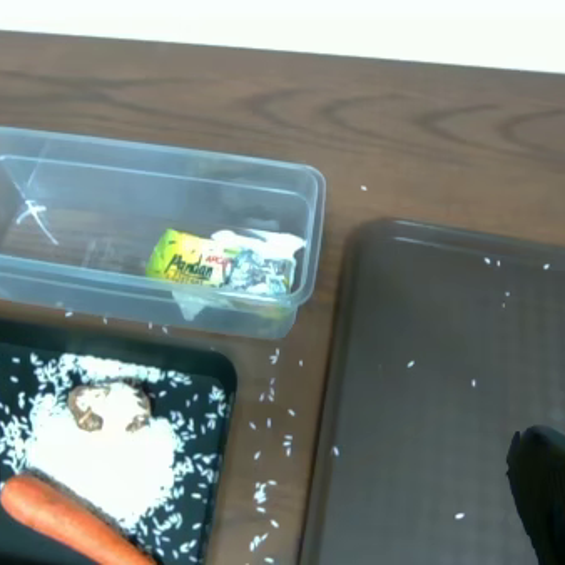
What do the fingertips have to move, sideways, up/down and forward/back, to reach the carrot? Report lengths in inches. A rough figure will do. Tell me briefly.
Estimate: 6 in left, 10 in down and 8 in forward.

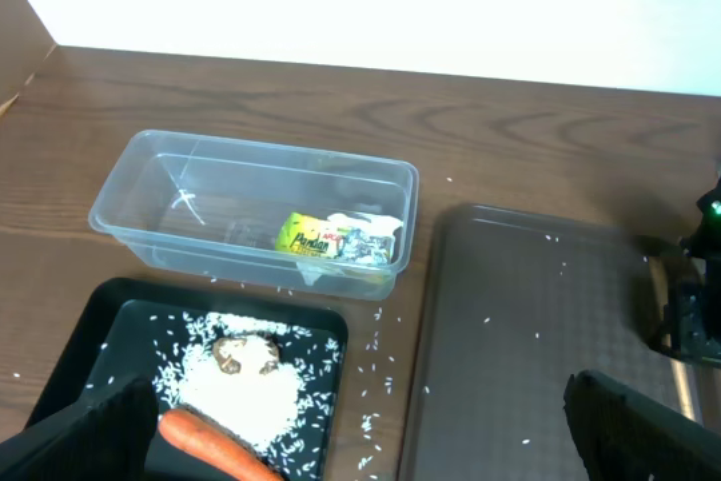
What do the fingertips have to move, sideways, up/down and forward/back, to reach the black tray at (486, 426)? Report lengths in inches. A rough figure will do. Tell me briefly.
Estimate: 5 in right, 11 in down and 9 in forward.

